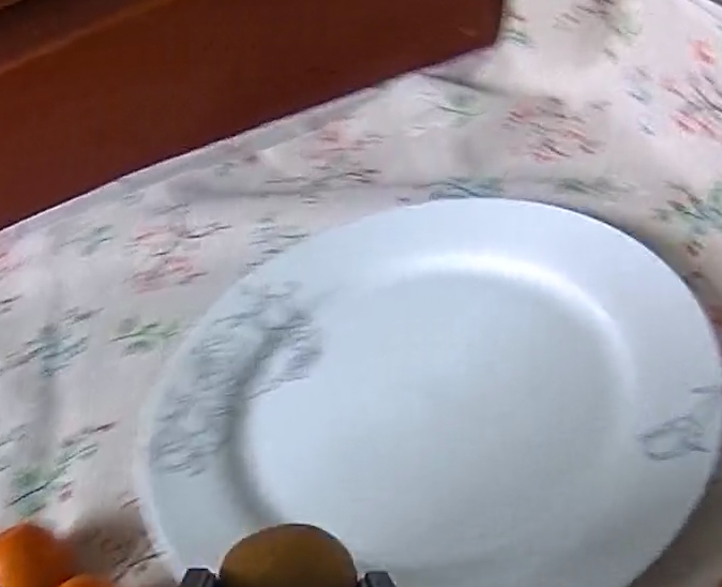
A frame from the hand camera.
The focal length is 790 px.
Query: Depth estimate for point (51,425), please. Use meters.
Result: 0.323 meters.
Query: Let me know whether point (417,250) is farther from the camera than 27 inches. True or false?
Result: False.
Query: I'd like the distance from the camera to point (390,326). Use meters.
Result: 0.311 meters.
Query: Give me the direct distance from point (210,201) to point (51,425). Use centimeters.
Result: 14.2 centimeters.
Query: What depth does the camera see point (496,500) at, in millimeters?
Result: 240 millimeters.
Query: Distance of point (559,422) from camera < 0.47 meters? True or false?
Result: True.
